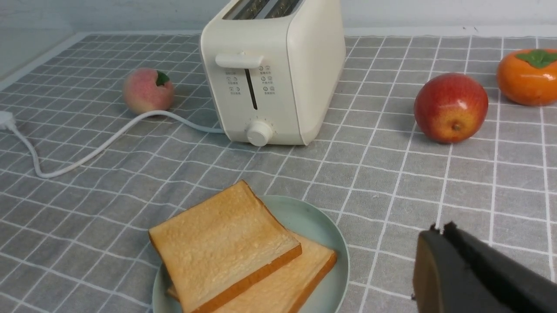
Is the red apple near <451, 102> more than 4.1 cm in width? yes
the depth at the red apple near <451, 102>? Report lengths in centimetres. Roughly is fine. 44 cm
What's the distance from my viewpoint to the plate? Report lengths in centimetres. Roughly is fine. 43 cm
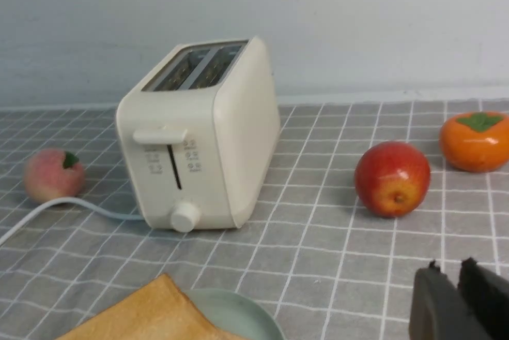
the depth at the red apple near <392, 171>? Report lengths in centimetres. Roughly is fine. 49 cm
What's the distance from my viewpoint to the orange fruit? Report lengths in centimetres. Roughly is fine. 54 cm
